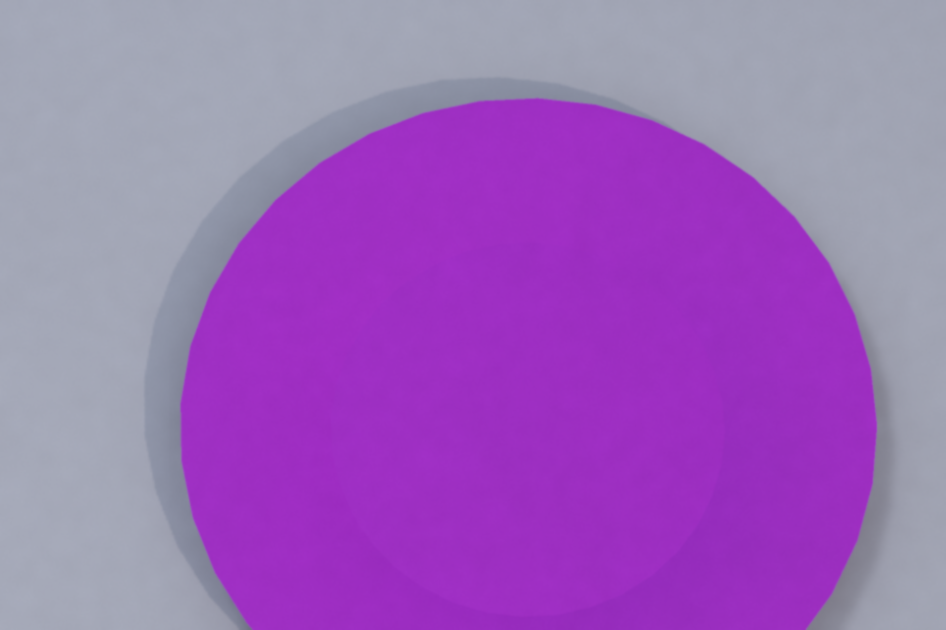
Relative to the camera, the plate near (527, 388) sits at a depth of 843 millimetres.
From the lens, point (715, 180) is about 857 millimetres away.
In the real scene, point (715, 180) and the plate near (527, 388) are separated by 88 millimetres, point to point.
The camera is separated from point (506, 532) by 827 millimetres.
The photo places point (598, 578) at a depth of 822 millimetres.
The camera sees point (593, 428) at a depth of 839 millimetres.
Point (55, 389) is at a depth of 848 millimetres.
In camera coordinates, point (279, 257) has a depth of 849 millimetres.
